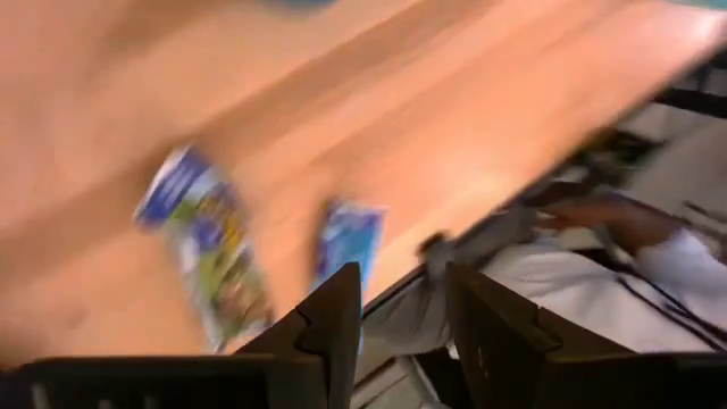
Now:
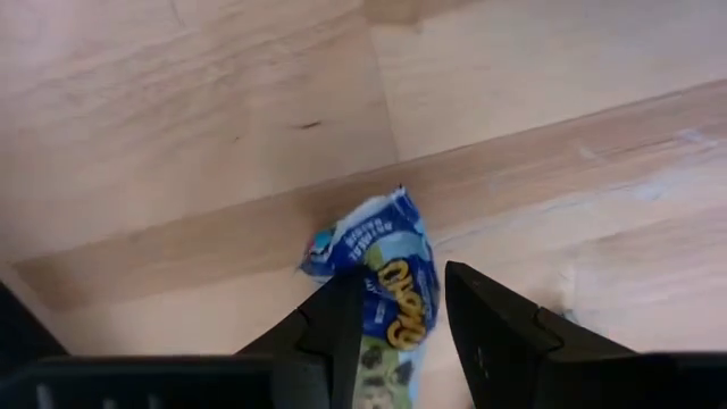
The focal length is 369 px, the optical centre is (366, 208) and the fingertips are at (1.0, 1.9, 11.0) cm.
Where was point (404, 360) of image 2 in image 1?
[236, 258]
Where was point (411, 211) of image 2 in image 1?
[205, 156]
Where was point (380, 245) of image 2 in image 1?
[194, 186]
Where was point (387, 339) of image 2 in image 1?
[219, 249]
